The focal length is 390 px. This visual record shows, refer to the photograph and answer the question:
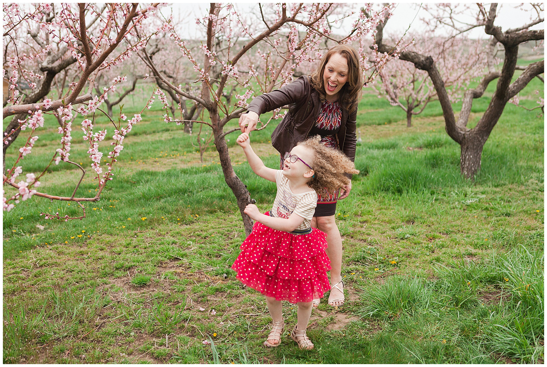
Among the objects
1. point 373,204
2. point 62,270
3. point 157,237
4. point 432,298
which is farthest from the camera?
point 373,204

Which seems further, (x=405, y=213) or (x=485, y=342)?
(x=405, y=213)

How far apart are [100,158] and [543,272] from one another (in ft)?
9.98

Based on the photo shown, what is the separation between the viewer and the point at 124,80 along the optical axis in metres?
2.90

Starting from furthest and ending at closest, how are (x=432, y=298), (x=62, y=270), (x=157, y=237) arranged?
(x=157, y=237) → (x=62, y=270) → (x=432, y=298)

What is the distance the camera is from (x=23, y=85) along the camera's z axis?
26.9 feet

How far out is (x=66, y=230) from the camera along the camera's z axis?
14.1 ft

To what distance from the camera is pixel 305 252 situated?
2180 mm

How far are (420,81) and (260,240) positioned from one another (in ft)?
43.8

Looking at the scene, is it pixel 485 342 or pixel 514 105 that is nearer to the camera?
pixel 485 342

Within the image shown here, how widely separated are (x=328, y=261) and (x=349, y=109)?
1.07 meters

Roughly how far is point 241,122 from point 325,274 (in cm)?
100

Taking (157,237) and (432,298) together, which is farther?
(157,237)

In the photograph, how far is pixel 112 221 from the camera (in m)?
4.57

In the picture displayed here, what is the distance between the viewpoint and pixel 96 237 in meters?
4.21

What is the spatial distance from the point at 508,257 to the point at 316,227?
166 cm

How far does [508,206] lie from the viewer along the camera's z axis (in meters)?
4.71

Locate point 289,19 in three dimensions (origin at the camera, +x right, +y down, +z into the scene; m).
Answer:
(0.13, -1.28, 3.03)

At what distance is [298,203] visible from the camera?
2.13 metres

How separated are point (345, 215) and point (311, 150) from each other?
2.67 metres

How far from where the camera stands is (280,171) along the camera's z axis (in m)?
2.33

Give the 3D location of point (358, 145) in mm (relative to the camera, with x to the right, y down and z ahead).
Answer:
(1771, -788, 8094)

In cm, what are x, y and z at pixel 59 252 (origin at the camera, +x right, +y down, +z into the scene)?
(-214, 69, 387)
